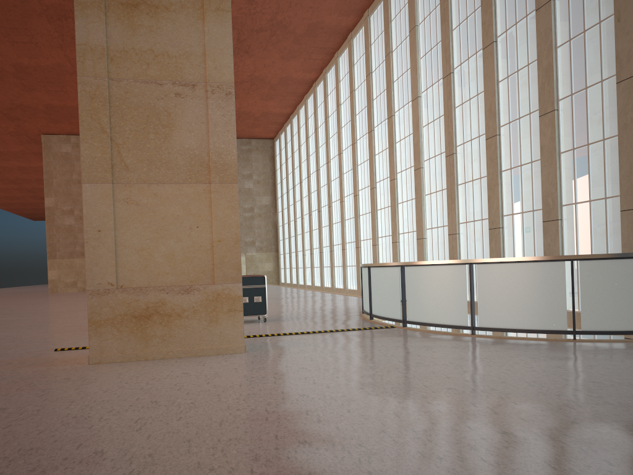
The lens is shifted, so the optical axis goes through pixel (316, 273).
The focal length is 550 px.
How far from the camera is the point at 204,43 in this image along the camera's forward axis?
11.2 meters

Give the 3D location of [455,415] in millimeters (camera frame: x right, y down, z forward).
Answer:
(1555, 1596, 6128)

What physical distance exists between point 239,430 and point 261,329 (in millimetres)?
9701

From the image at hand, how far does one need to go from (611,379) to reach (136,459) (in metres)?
6.33

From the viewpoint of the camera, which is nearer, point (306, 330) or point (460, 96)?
point (306, 330)

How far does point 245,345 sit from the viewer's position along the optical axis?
11.4m

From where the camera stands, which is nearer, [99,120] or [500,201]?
[99,120]

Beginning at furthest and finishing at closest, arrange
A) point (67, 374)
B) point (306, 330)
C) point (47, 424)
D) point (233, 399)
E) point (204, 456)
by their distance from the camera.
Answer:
1. point (306, 330)
2. point (67, 374)
3. point (233, 399)
4. point (47, 424)
5. point (204, 456)

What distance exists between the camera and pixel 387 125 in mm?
31014

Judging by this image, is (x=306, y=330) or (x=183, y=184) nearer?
(x=183, y=184)

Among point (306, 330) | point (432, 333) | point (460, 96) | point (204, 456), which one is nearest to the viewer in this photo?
point (204, 456)

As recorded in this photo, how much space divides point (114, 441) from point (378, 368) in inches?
181

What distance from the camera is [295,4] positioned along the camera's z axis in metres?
32.5

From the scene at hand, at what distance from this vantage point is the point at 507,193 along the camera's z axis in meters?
20.4

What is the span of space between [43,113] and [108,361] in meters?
49.8

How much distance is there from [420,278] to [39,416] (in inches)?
376

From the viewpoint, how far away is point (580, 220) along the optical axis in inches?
659

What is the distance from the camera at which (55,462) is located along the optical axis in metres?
5.08

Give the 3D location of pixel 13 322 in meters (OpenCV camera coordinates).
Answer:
(-11.94, 1.94, 21.59)

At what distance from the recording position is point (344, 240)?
40.0m

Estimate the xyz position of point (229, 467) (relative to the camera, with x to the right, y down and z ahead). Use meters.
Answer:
(-0.76, 1.70, 4.78)

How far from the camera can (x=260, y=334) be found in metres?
14.1

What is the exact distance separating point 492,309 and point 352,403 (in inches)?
256
